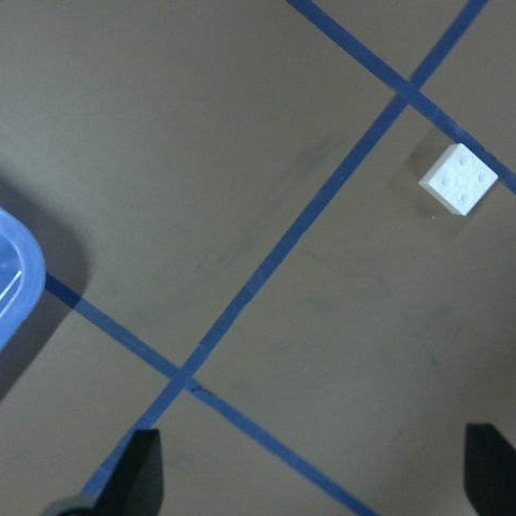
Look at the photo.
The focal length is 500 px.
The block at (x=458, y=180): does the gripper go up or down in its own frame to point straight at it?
It's up in the gripper's frame.

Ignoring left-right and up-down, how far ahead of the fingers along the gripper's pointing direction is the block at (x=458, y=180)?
160 mm in the pointing direction.

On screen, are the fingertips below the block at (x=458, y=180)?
Yes.

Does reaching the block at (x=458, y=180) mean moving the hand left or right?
Right, that's it.

